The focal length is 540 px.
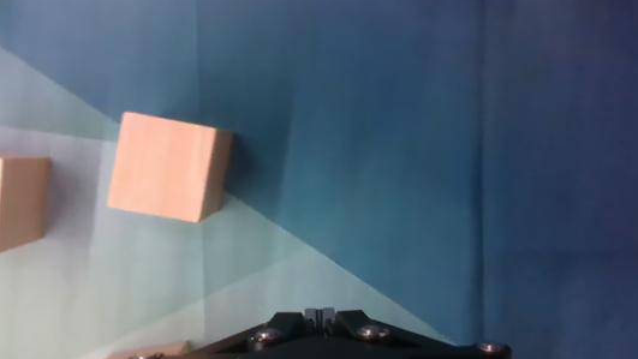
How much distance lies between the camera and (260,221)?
39.9 centimetres

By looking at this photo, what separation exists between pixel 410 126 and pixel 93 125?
0.752 feet

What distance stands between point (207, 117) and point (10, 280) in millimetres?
186

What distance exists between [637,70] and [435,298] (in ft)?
0.73

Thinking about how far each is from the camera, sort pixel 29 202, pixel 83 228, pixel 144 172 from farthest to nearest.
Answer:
1. pixel 83 228
2. pixel 29 202
3. pixel 144 172

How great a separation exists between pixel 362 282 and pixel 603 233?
182 millimetres

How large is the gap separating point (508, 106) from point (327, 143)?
5.33 inches

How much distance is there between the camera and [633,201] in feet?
1.31

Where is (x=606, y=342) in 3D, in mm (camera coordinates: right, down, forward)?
(214, 122, 405)

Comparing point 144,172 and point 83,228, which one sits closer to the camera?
point 144,172

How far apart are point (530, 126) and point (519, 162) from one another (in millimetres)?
27

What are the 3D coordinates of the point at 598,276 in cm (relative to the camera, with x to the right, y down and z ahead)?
(20.8, 7.2, 40.2)

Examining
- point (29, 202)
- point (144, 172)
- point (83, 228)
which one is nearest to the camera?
point (144, 172)

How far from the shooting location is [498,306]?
0.40 meters

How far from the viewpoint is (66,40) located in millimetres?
391

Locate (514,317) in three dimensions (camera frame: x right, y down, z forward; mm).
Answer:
(145, 102, 404)

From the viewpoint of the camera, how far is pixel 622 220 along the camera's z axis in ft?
1.31

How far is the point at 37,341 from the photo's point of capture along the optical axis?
1.326ft

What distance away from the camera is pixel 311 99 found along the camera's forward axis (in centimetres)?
39.4

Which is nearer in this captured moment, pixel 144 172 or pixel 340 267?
pixel 144 172

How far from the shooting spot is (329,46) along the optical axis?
391 mm

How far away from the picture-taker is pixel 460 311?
15.88 inches
